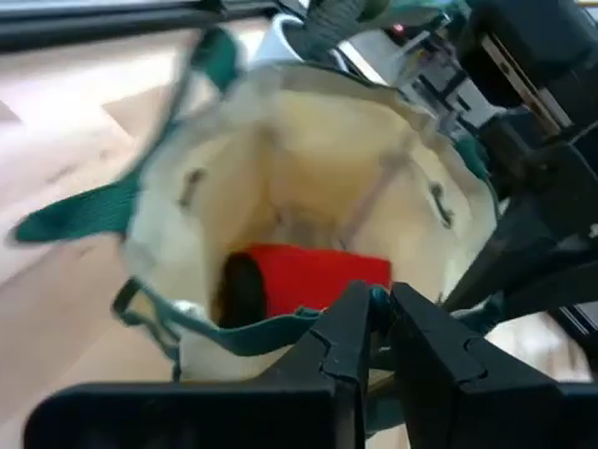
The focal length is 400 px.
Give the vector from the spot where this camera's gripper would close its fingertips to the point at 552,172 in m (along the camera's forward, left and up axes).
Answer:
(0.029, -0.070, 0.039)

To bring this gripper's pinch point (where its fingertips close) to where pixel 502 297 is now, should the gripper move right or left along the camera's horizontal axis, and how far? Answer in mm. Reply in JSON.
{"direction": "right", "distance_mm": 58}

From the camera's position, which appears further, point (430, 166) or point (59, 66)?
point (59, 66)

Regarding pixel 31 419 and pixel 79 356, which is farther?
pixel 79 356

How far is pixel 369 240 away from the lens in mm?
285

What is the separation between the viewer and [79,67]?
316 millimetres

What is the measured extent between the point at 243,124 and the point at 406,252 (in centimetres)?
12.5

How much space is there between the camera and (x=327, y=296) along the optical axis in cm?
24.4

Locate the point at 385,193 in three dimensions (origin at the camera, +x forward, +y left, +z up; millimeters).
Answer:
(269, -59, 21)

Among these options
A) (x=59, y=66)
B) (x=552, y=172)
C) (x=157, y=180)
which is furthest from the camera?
(x=59, y=66)

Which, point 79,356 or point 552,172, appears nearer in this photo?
point 552,172

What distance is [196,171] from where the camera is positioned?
0.660ft

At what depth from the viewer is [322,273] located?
9.80 inches

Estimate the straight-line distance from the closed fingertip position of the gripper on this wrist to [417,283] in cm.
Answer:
12.9

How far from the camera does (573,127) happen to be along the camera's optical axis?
0.138 metres

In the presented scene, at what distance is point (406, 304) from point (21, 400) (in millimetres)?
193

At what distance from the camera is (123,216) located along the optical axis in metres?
0.150

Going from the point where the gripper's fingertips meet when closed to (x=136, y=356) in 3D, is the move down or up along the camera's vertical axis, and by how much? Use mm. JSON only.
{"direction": "down", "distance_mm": 52}

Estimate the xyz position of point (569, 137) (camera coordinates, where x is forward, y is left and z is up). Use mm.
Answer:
(133, -96, 31)

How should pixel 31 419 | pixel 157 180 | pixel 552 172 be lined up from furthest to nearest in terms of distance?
pixel 157 180 > pixel 552 172 > pixel 31 419

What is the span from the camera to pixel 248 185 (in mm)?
256

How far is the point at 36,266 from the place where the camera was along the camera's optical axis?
0.227 metres

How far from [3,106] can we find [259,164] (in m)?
0.160

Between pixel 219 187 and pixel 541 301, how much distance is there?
0.166 meters

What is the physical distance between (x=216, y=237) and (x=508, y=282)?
15.5cm

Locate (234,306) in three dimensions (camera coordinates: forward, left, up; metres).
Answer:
(0.241, 0.037, -0.048)
